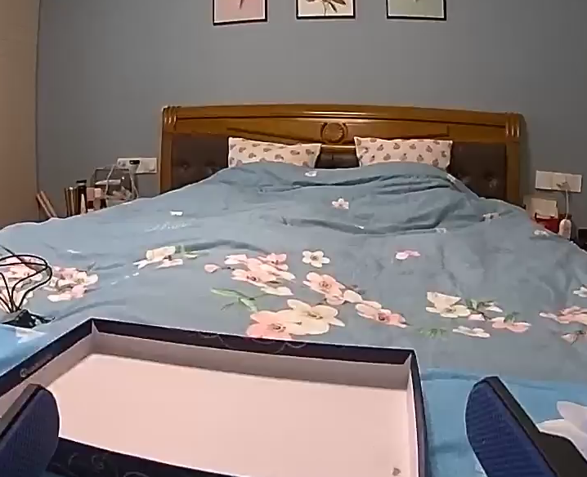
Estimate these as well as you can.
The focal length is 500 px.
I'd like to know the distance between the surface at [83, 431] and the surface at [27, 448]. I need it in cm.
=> 26.9
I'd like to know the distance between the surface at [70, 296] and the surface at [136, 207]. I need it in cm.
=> 86.5
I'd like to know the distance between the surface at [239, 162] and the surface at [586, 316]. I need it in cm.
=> 177.9
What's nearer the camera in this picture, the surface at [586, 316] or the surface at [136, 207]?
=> surface at [586, 316]
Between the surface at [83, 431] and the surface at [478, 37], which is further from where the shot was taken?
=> surface at [478, 37]
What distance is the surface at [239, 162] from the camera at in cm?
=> 231.9
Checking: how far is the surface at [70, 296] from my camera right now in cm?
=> 89.8
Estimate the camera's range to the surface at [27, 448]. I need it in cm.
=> 8.1
